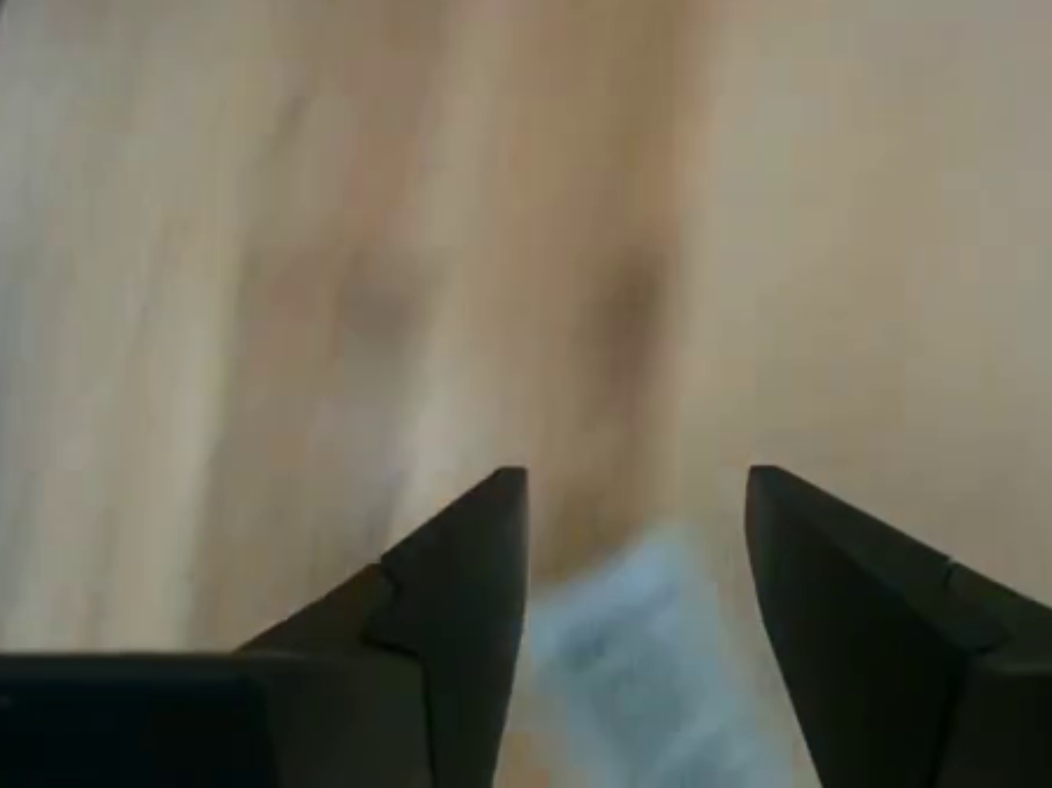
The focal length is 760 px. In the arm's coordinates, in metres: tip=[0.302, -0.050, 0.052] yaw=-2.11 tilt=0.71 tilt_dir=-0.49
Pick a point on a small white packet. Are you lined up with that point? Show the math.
Small white packet: at (632, 667)
Going straight down, the gripper lands at: (637, 532)
Error right in the image: about -0.002 m
Error up in the image: about -0.022 m
Image right, in the arm's axes = (cos(yaw), sin(yaw)) = (cos(-2.11), sin(-2.11)) = (-0.513, -0.858)
Image up, in the arm's axes = (-sin(yaw), cos(yaw)) = (0.858, -0.513)
Move = error right * image right + error up * image up = -0.002 * (-0.513, -0.858) + (-0.022) * (0.858, -0.513) = (-0.018, 0.013) m
Goal = tip + move = (0.302, -0.050) + (-0.018, 0.013) = (0.284, -0.037) m
Distance to move = sqrt((-0.018)^2 + 0.013^2) = 0.022 m
Lined up (within 0.02 m)? 0.022 >= 0.02, so no
